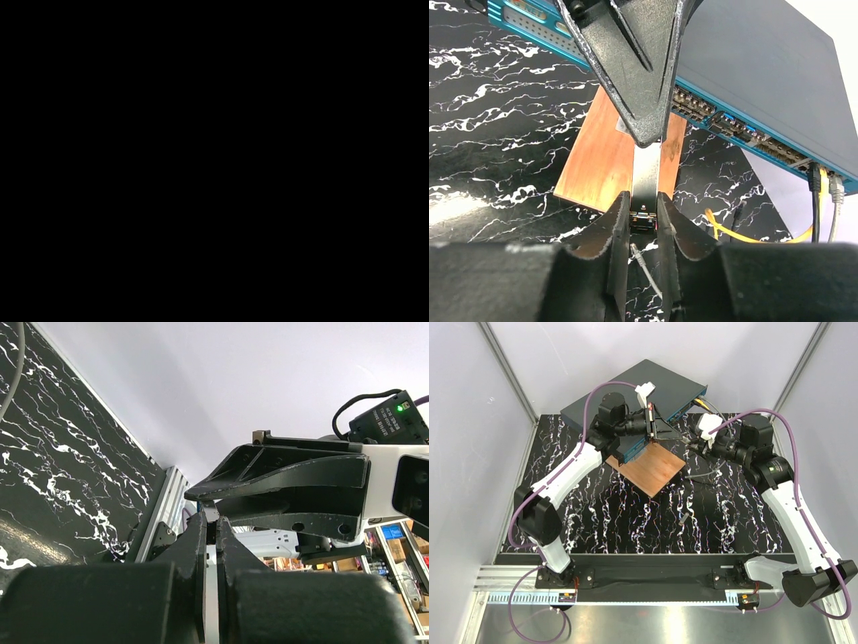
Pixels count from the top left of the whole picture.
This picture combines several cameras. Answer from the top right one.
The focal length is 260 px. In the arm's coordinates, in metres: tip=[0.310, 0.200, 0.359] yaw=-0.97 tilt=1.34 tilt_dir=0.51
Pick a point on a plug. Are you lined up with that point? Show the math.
Plug: pixel (645, 178)
Going straight down, the gripper lands at: (643, 197)
Gap right in the picture ≈ -0.006 m
Gap up in the picture ≈ 0.004 m
Picture right, in the arm's axes = (cos(yaw), sin(yaw)) = (cos(-0.97), sin(-0.97)) = (0.565, -0.825)
Picture up, in the arm's axes = (-sin(yaw), cos(yaw)) = (0.825, 0.565)
Move = gap right × picture right + gap up × picture up = -0.006 × (0.565, -0.825) + 0.004 × (0.825, 0.565) = (0.000, 0.007) m
New position = tip + move = (0.310, 0.200) + (0.000, 0.007) = (0.310, 0.207) m
Distance to move = √(0.000² + 0.007²) = 0.007 m
Lined up (within 0.02 m)? 0.007 < 0.02, so yes
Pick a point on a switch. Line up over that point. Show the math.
Switch: pixel (744, 53)
Going straight down, the gripper lands at: (643, 197)
Gap right in the picture ≈ 0.133 m
Gap up in the picture ≈ 0.195 m
Picture right, in the arm's axes = (cos(yaw), sin(yaw)) = (cos(-0.97), sin(-0.97)) = (0.565, -0.825)
Picture up, in the arm's axes = (-sin(yaw), cos(yaw)) = (0.825, 0.565)
Move = gap right × picture right + gap up × picture up = 0.133 × (0.565, -0.825) + 0.195 × (0.825, 0.565) = (0.236, 0.000) m
New position = tip + move = (0.310, 0.200) + (0.236, 0.000) = (0.546, 0.200) m
Distance to move = √(0.236² + 0.000²) = 0.236 m
Already lined up (within 0.02 m)? 0.236 ≥ 0.02, so no
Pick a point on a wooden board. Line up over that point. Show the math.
Wooden board: pixel (596, 167)
Going straight down, the gripper lands at: (643, 197)
Gap right in the picture ≈ 0.033 m (measured parallel to the ground, though from here the point appears left of the landing spot)
Gap up in the picture ≈ 0.168 m
Picture right, in the arm's axes = (cos(yaw), sin(yaw)) = (cos(-0.97), sin(-0.97)) = (0.565, -0.825)
Picture up, in the arm's axes = (-sin(yaw), cos(yaw)) = (0.825, 0.565)
Move = gap right × picture right + gap up × picture up = 0.033 × (0.565, -0.825) + 0.168 × (0.825, 0.565) = (0.157, 0.068) m
New position = tip + move = (0.310, 0.200) + (0.157, 0.068) = (0.467, 0.268) m
Distance to move = √(0.157² + 0.068²) = 0.171 m
Already lined up (within 0.02 m)? 0.171 ≥ 0.02, so no
